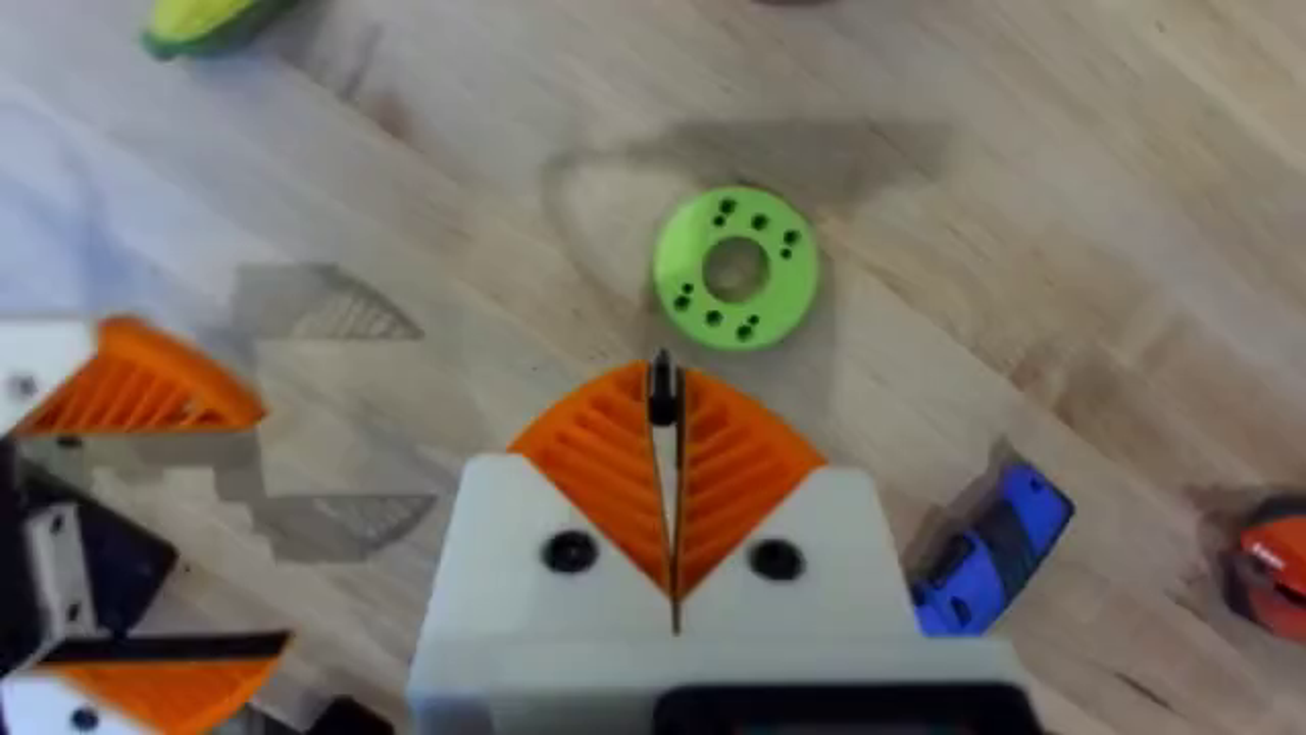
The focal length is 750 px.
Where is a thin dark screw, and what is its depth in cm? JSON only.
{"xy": [664, 388], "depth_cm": 18.2}
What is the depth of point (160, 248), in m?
0.414
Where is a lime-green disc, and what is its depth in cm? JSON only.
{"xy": [737, 266], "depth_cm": 41.8}
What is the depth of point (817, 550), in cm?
13.7
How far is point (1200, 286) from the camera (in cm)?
42.7
